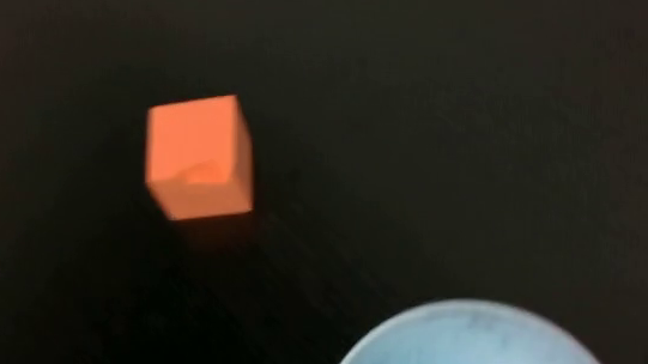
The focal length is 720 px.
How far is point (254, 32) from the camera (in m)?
0.352
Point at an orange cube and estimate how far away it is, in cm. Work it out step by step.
Location: (199, 141)
Edge pixels: (192, 101), (204, 216)
Apparent span = √((204 - 192)² + (216 - 101)²) = 116 px
Physical span ≈ 5.0 cm
Distance = focal length · physical span / apparent span = 720 · 5.0 / 116 = 31.0 cm
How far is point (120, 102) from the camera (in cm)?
35.1
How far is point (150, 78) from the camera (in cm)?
35.3
